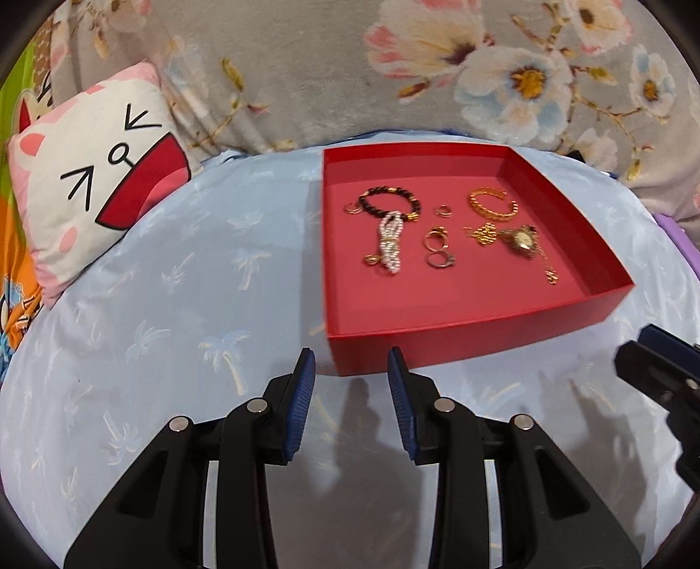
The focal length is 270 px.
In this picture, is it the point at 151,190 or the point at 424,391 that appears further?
the point at 151,190

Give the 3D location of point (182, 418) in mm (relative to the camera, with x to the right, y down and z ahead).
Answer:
(-53, 42, 65)

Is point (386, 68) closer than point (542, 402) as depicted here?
No

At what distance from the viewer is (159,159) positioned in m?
0.309

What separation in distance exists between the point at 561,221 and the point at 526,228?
42 mm

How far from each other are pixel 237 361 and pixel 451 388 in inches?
5.45

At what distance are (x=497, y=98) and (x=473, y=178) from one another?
0.181 metres

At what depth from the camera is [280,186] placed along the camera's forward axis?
32.1 cm

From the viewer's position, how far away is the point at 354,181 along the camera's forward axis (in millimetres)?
307

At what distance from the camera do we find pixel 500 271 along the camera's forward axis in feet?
0.672

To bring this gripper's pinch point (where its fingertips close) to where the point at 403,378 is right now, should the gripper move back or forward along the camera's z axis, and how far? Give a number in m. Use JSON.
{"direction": "back", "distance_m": 0.037}

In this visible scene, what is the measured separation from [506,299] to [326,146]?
36.1 centimetres

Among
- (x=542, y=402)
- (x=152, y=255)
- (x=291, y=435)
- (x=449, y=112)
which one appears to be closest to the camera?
(x=291, y=435)

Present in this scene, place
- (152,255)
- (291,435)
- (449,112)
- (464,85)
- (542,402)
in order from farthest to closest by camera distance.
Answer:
(449,112), (464,85), (152,255), (542,402), (291,435)

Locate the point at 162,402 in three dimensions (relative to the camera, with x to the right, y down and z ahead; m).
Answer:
(-0.131, 0.082, 0.141)

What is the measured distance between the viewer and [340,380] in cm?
15.5

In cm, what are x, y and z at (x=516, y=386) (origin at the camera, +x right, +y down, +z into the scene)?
(10.5, 6.5, 13.9)

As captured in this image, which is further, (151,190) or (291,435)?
(151,190)

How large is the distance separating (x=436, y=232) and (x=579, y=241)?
14.9cm

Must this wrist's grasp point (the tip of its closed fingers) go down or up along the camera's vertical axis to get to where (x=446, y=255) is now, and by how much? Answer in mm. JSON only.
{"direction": "up", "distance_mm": 60}

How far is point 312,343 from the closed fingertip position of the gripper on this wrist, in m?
0.050

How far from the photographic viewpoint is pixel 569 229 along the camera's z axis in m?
0.199

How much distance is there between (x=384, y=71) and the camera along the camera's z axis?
0.310m

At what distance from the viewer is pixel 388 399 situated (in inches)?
5.69

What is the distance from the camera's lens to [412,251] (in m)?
0.226

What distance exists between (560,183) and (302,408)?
1.373 ft

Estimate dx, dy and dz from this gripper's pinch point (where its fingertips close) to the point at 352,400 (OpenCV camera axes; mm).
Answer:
(1, 32, 15)
